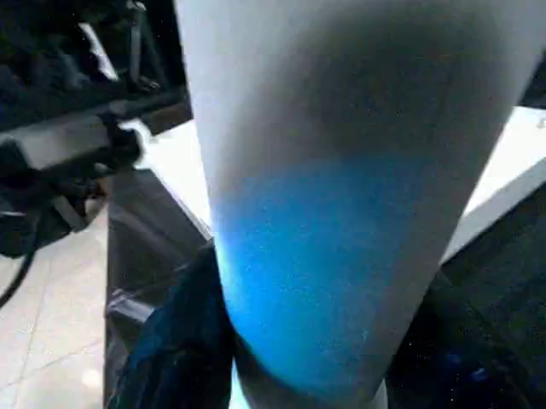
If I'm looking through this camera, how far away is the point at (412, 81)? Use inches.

Approximately 1.5 inches

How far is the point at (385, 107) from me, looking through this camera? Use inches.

Approximately 1.5 inches

